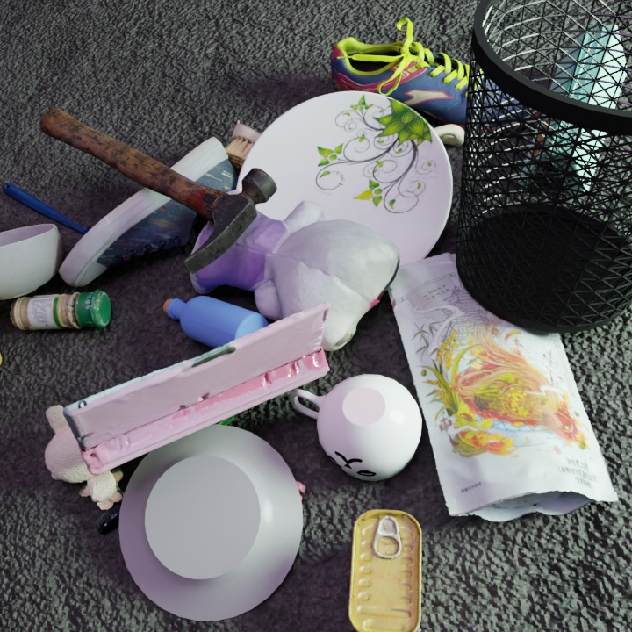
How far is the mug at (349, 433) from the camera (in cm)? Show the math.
Edges: (292, 406), (418, 406)
Actual size across the view ~ 11.3 cm
Size in the image = 418 - 292 = 126 px
Focal length ~ 810 px
Depth = focal length * actual size / size in the image = 810 * 11.3 / 126 = 72.6 cm
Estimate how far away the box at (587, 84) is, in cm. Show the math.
Edges: (614, 24), (563, 193)
Actual size across the view ~ 18.5 cm
Size in the image = sqrt((614 - 563)**2 + (193 - 24)**2) = 177 px
Depth = focal length * actual size / size in the image = 810 * 18.5 / 177 = 84.7 cm
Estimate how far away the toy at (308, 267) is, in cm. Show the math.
Edges: (191, 279), (399, 258)
Actual size across the view ~ 21.0 cm
Size in the image = sqrt((399 - 191)**2 + (279 - 258)**2) = 209 px
Depth = focal length * actual size / size in the image = 810 * 21.0 / 209 = 81.4 cm
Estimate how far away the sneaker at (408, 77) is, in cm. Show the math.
Edges: (333, 46), (468, 89)
Actual size across the view ~ 15.7 cm
Size in the image = sqrt((468 - 333)**2 + (89 - 46)**2) = 142 px
Depth = focal length * actual size / size in the image = 810 * 15.7 / 142 = 89.6 cm
